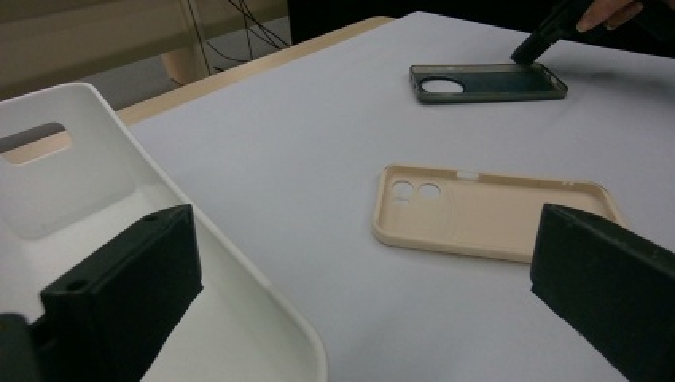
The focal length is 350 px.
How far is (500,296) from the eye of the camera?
207 millimetres

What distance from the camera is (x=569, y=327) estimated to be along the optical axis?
19.1 centimetres

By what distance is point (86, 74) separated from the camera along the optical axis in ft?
4.621

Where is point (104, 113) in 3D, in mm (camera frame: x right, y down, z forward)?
(-152, -51, 225)

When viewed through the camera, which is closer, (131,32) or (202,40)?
(131,32)

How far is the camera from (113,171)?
0.275m

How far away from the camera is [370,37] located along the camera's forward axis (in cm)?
55.9

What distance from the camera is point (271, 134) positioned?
354 millimetres

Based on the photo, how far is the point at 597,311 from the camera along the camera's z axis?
0.073 metres

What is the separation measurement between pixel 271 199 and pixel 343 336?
12.8cm

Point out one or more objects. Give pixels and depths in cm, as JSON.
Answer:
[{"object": "beige case", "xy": [495, 215], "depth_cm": 25.6}, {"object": "grey case", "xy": [487, 81], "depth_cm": 41.1}]

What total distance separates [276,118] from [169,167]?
0.400 feet

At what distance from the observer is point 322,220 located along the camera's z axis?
0.856ft

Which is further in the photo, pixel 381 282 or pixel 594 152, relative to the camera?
pixel 594 152

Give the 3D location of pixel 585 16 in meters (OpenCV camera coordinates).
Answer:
(0.257, -0.181, 0.354)

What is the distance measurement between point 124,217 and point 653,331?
1.003ft

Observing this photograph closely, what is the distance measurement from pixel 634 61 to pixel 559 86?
148 mm

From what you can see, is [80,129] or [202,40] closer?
[80,129]
